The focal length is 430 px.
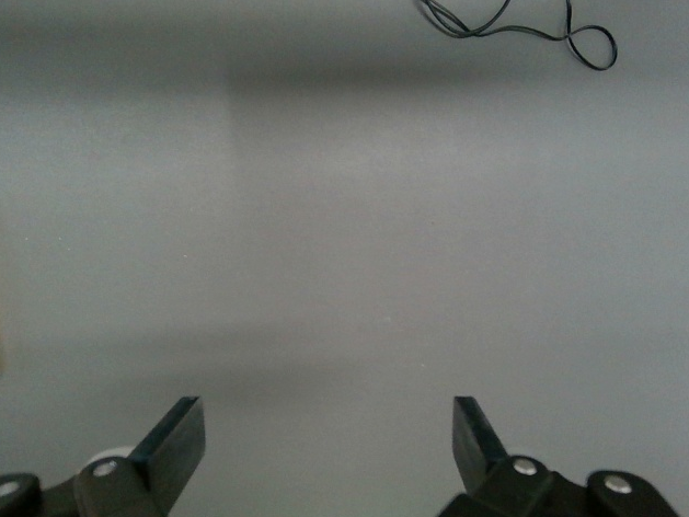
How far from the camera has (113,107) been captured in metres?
0.549

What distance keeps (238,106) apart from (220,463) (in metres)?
0.505

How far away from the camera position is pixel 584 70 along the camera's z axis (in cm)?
57.4

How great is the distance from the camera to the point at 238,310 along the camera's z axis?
589 millimetres

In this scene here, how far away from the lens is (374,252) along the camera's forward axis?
58.9 centimetres

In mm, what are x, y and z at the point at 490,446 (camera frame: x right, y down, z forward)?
(40, 51, 115)

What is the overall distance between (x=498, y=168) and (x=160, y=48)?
474 mm

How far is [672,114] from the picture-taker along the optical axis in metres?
0.586

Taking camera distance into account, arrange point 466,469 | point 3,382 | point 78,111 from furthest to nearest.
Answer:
point 3,382 → point 78,111 → point 466,469

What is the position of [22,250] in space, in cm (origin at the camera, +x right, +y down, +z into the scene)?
(-43.1, -1.1, 56.6)

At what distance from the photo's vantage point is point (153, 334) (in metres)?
0.588

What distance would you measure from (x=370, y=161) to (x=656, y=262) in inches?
17.49

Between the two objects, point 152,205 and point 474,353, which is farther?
point 474,353

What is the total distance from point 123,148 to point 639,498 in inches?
24.30

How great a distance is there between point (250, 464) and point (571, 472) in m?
0.492

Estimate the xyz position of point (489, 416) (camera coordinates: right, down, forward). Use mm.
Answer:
(216, 237, 627)

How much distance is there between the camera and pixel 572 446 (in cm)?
64.0

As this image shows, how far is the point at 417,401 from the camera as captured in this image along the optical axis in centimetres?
61.9

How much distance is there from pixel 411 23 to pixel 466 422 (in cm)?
56.0

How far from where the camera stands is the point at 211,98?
554 mm

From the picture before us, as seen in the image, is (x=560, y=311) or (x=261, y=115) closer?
(x=261, y=115)

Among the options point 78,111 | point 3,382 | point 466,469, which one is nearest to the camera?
point 466,469
